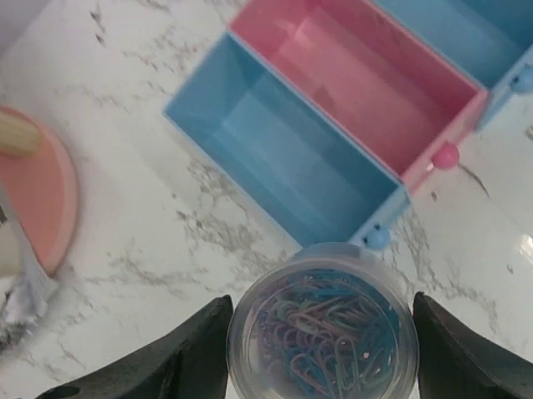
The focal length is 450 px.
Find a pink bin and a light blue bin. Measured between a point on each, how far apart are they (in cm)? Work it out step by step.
Pink bin: at (399, 99), depth ≈ 35.1 cm
Light blue bin: at (303, 170), depth ≈ 36.3 cm
Offset across the image ≈ 9.3 cm
Depth offset = 36.3 - 35.1 = 1.2 cm
Distance = √(offset across the image² + depth offset²) = √(9.3² + 1.2²) = 9.4 cm
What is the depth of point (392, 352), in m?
0.147
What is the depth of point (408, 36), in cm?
28.3
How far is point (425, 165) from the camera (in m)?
0.291
